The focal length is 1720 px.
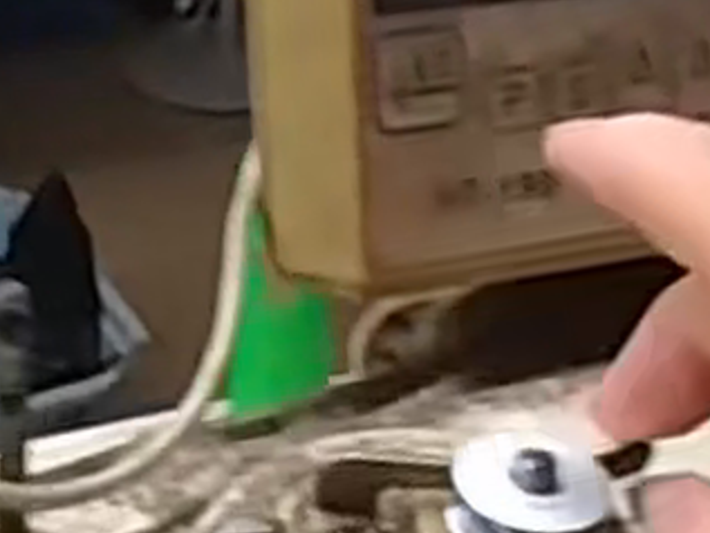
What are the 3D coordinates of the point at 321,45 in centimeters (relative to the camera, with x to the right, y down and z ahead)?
(-0.5, -3.6, 27.9)

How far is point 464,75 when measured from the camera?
289mm

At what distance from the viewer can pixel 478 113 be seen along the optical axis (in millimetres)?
292

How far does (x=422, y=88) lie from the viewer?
0.286 m

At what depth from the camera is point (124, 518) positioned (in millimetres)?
254

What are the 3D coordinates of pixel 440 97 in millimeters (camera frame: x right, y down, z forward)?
(14, -28, 288)

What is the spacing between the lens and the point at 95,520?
0.253 metres

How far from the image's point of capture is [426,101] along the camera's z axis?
287 mm

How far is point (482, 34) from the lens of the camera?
28.9cm

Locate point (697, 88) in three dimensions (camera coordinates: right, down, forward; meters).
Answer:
(0.059, -0.031, 0.310)

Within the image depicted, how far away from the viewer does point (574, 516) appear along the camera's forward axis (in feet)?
0.775

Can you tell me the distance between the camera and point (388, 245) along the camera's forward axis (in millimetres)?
288
